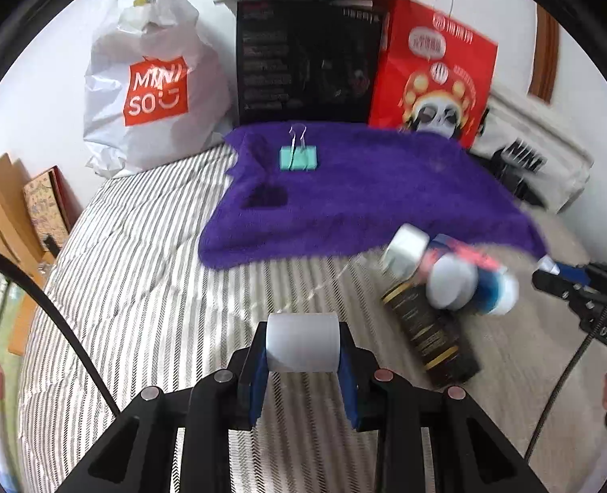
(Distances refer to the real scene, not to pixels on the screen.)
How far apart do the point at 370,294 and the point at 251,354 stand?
0.355ft

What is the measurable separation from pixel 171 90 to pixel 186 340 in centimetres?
26.6

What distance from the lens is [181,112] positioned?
0.245 metres

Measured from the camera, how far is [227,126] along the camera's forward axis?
0.337 meters

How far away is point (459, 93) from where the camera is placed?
0.304 metres

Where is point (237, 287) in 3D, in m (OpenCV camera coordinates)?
(-0.047, 0.029, 0.171)

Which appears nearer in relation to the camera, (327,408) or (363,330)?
(327,408)

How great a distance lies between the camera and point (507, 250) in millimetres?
217

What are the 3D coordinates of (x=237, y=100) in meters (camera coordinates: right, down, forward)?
(-0.099, -0.226, 0.319)

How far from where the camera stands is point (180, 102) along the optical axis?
23.3 centimetres

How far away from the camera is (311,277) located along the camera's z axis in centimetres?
17.9

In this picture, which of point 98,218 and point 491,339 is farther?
point 98,218

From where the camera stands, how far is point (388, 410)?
0.058 metres

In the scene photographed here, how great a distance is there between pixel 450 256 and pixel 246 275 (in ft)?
0.479

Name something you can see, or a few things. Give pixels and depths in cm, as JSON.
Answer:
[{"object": "white cylinder", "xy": [302, 343], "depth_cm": 9.5}, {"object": "striped bed", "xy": [138, 292], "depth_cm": 15.9}]

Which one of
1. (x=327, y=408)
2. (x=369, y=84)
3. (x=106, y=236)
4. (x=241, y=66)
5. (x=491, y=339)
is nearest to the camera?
(x=327, y=408)

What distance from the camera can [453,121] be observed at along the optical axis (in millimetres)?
343

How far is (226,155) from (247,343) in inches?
10.59
